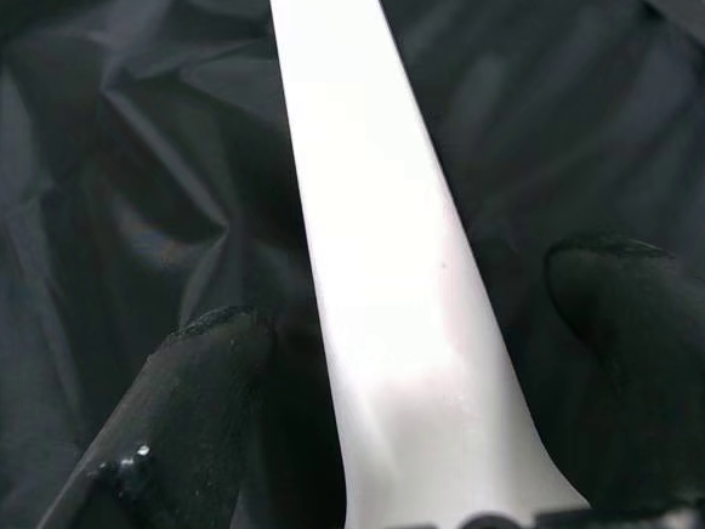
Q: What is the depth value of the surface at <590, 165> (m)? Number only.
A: 0.115
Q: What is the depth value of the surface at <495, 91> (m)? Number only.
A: 0.129
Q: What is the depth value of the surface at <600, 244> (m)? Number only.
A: 0.086
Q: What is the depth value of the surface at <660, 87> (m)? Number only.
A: 0.119
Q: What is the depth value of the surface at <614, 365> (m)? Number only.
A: 0.075
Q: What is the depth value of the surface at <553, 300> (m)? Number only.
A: 0.096
